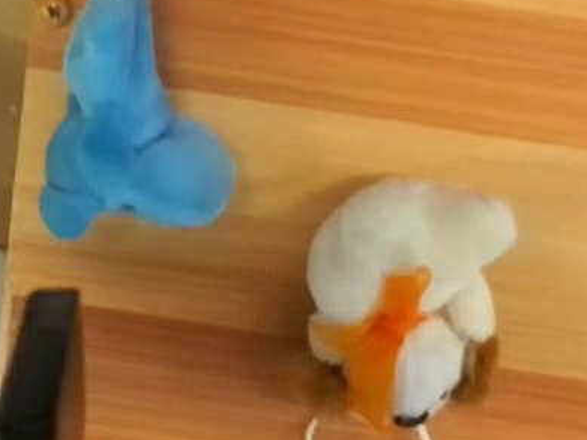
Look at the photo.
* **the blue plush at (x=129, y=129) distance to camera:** 25.9 centimeters
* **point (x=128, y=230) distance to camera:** 30.1 centimeters
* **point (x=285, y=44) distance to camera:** 28.7 centimeters
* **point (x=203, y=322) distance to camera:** 31.1 centimeters
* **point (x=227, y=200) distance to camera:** 30.0 centimeters
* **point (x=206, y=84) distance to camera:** 29.0 centimeters
